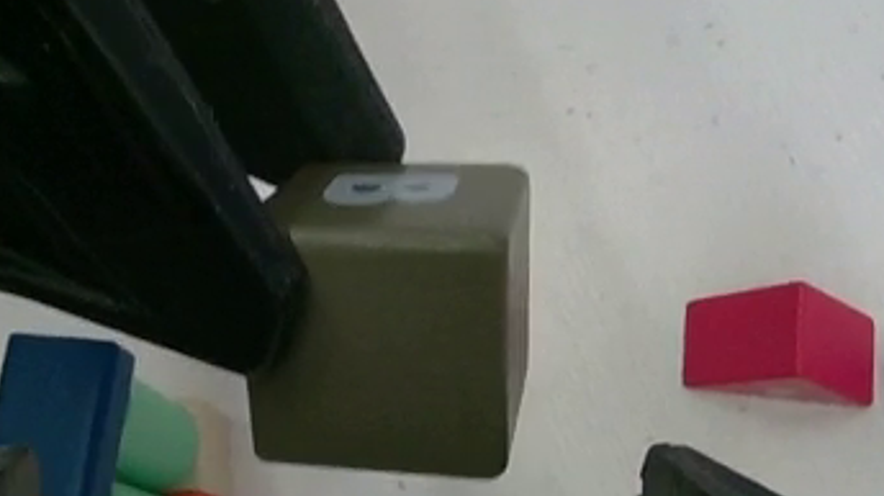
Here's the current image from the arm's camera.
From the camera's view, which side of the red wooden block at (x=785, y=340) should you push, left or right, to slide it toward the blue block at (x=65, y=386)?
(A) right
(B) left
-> A
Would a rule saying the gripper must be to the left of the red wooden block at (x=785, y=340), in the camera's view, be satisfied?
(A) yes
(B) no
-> A
